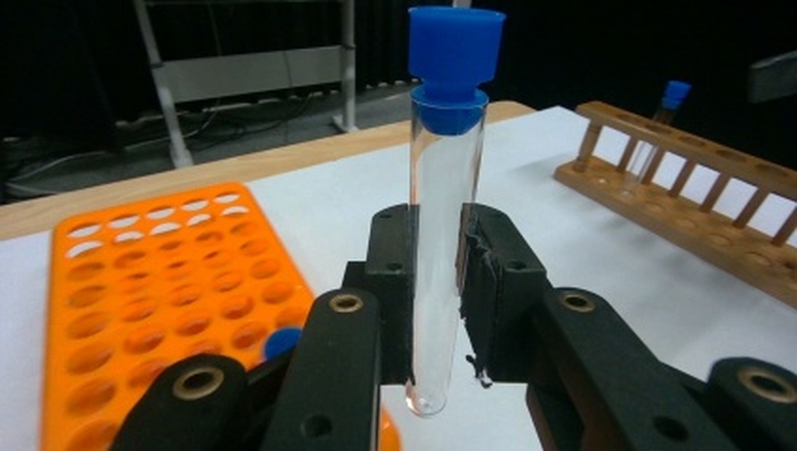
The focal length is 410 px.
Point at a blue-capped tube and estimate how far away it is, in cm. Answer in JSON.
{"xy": [455, 32], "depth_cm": 5.8}
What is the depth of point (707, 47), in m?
0.900
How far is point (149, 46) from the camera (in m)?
1.373
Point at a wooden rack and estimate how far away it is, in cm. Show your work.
Position in the image: (756, 256)
Opposite edges: (670, 239), (719, 146)
Size in pixels = √((719 - 670)² + (239 - 146)²) = 105 px
Physical size ≈ 8.8 cm
Distance from the camera = focal length × physical size / size in pixels = 410 × 8.8 / 105 = 34.4 cm
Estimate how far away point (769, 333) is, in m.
0.295
